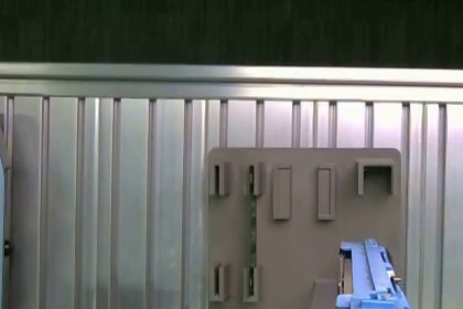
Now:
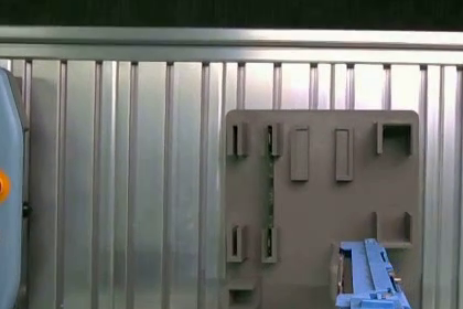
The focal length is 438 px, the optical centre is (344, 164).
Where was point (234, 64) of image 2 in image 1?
[216, 101]
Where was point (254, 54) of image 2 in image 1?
[236, 91]
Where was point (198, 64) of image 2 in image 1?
[181, 101]
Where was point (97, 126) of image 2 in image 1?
[80, 163]
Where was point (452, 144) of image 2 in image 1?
[434, 183]
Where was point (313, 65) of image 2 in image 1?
[296, 103]
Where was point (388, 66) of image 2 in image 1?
[371, 104]
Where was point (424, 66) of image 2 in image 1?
[407, 104]
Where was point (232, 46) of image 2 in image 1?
[214, 83]
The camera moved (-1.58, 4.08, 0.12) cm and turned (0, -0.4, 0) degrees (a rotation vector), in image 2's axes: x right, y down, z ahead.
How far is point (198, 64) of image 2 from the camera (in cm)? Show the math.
Same point in image 1: (181, 101)
Lens distortion: small
With the camera's turn undone = (181, 101) rotated by (0, 0.4, 0) degrees = (184, 101)
Parallax in y = 101 - 64 = 37 px
Pixels from centre = 101 - 164 = -63 px
Depth = (focal length * move down - pixels from centre * move ahead) / parallax = (438 * 4.08 - (-63) * 0.12) / 37 = (1787.04 - (-7.56)) / 37 = 1794.6 / 37 = 48.5 cm
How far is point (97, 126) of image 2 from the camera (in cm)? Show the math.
Same point in image 1: (80, 163)
Lens distortion: small
With the camera's turn undone = (80, 163) rotated by (0, 0.4, 0) degrees = (84, 163)
Parallax in y = 163 - 126 = 37 px
Pixels from centre = 163 - 164 = -1 px
Depth = (focal length * move down - pixels from centre * move ahead) / parallax = (438 * 4.08 - (-1) * 0.12) / 37 = (1787.04 - (-0.12)) / 37 = 1787.16 / 37 = 48.3 cm
